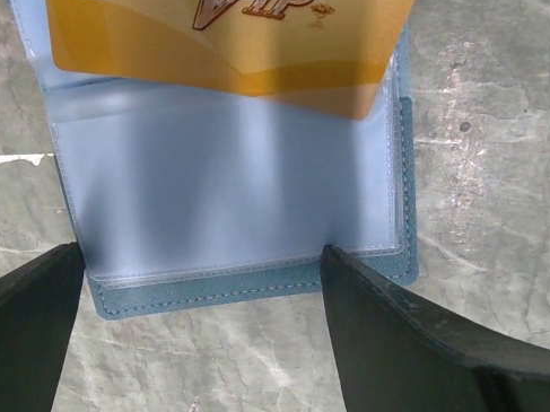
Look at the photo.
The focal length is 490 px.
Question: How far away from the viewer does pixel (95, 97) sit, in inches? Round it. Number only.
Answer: 5

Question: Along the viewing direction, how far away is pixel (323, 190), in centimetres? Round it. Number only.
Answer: 14

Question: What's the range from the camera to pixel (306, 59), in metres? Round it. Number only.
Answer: 0.12

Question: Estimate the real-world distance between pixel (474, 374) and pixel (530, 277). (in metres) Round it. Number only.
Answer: 0.11

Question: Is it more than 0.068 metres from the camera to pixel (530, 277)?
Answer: yep

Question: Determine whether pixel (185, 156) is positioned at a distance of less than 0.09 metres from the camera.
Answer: nope

